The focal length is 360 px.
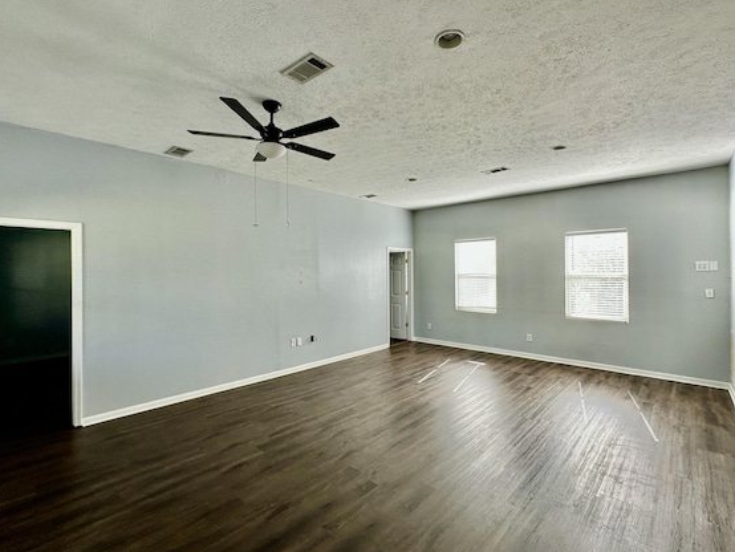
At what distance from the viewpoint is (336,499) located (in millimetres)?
2392

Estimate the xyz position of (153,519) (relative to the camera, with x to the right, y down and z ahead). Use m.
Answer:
(-1.35, 1.54, 2.21)

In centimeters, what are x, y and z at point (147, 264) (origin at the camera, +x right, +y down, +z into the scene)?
(-251, -12, 411)

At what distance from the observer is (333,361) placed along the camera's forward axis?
616cm

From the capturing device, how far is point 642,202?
17.0 feet

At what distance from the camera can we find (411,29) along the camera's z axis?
2.07 metres

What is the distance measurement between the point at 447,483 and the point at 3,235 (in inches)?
297

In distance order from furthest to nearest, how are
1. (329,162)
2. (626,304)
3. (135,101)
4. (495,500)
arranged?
(626,304), (329,162), (135,101), (495,500)

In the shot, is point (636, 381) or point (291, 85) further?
point (636, 381)

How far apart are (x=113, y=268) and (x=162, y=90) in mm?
2093

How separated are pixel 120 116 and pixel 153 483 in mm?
3041

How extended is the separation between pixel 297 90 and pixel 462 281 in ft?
17.6

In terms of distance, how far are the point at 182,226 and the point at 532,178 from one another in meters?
4.81

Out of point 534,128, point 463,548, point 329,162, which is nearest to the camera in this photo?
point 463,548

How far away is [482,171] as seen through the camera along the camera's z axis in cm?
494

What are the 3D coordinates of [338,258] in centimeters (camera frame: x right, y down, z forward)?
(-50, -31, 634)

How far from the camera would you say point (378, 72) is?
2496 mm

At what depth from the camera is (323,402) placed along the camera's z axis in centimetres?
424

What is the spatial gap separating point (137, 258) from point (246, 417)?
7.06ft

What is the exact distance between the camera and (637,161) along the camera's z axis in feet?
14.6

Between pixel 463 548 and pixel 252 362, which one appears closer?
pixel 463 548

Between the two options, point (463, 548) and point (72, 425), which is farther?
point (72, 425)

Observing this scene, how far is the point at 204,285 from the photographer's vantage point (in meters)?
4.58
